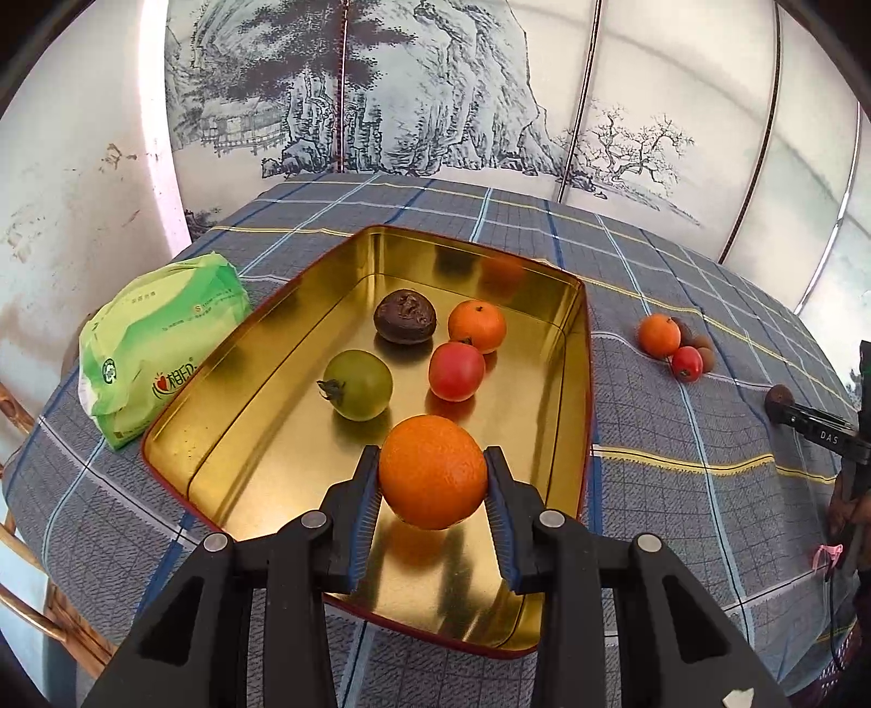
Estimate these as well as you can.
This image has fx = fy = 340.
the red tomato seen at [455, 371]_width - 1.2 inches
object width the dark brown fruit seen at [404, 316] - 1.6 inches
camera range to the gold tin tray seen at [261, 392] - 7.2 inches
Euclidean the dark brown fruit seen at [404, 316]–the green tissue pack seen at [158, 342] - 6.1 inches
the green tomato seen at [360, 384] aperture needed - 1.5 inches
Euclidean the painted screen seen at [409, 81]–the green tomato seen at [360, 384] - 25.9 inches
